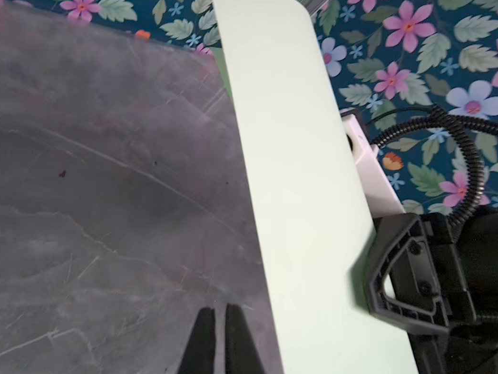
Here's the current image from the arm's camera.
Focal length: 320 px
How far must I translate sideways so my jaws align with the paper located at column 297, row 150?
Answer:
Right: 1.5 inches.
How far forward must the end effector still travel before its fingertips come level with the paper located at column 297, row 150?
Answer:
3.4 inches.
